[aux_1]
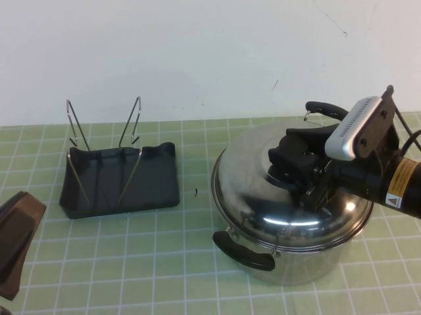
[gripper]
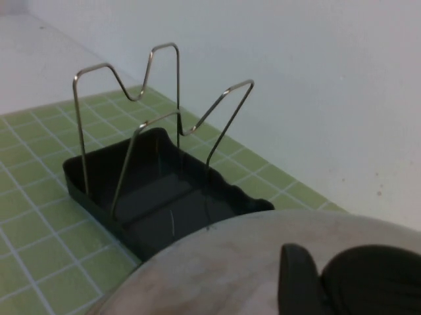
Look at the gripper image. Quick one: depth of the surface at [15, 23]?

Depth: 95.0 centimetres.

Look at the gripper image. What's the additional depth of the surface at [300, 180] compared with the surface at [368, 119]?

9.4 centimetres more distance.

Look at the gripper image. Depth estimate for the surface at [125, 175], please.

Around 50.2 centimetres.

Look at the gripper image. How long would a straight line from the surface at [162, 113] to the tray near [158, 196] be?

Just about 21.1 centimetres.

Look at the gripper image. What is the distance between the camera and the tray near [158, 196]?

47.1 centimetres or so.

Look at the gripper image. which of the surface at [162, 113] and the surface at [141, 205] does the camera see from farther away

The surface at [162, 113] is more distant.

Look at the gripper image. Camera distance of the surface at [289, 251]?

The camera is 10.8 centimetres from the surface at [289, 251].

